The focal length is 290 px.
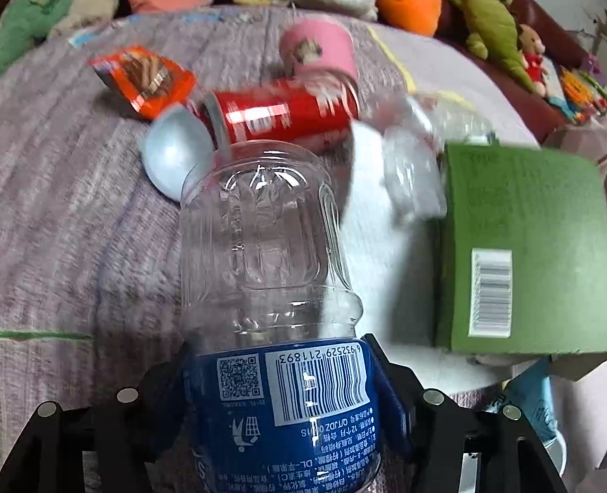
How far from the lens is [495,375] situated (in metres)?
0.139

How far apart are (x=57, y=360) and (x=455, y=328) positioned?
0.189 metres

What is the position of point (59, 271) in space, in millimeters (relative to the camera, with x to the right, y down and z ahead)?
(-136, 11, 121)

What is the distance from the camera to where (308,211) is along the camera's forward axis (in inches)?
3.89

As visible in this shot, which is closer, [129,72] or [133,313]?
[133,313]

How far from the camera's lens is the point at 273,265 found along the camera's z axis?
0.289 ft

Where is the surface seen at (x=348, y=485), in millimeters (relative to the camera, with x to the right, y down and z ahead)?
(14, 66, 60)

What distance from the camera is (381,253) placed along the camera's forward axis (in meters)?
0.138

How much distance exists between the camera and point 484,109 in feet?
1.042

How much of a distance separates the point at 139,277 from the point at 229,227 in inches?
2.88

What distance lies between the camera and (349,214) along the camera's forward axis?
131 millimetres

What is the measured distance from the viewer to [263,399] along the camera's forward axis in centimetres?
6.5

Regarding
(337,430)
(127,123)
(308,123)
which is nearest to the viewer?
(337,430)

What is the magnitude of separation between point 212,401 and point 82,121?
272 mm

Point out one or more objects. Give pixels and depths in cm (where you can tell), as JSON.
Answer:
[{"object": "orange snack wrapper", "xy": [143, 80], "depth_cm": 17.8}, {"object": "clear plastic bottle", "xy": [264, 262]}, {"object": "red can", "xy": [282, 116], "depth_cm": 14.8}]

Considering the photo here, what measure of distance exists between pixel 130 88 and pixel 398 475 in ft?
1.007

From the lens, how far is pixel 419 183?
123 millimetres

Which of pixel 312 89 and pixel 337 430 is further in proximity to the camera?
pixel 312 89
